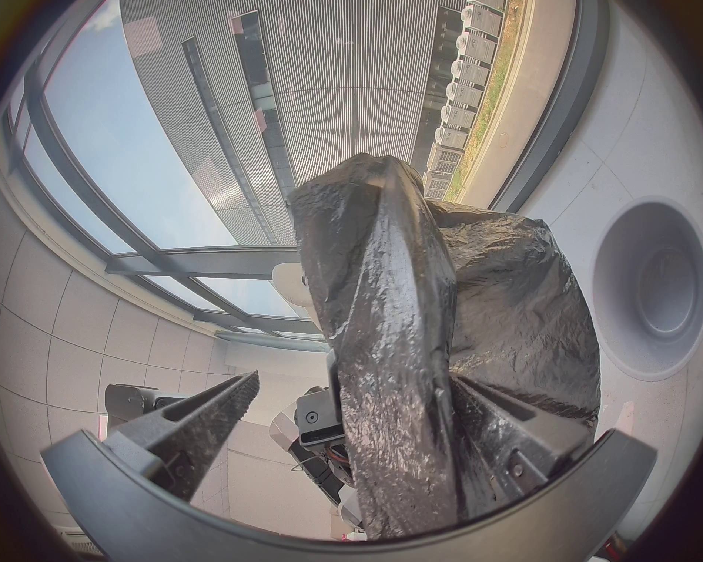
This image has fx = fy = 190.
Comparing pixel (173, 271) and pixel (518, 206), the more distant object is pixel (173, 271).
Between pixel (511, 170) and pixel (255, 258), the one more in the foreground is pixel (511, 170).
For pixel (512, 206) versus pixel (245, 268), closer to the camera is pixel (512, 206).
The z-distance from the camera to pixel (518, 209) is 49.2 cm.
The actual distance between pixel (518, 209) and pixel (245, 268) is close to 102.3 cm.
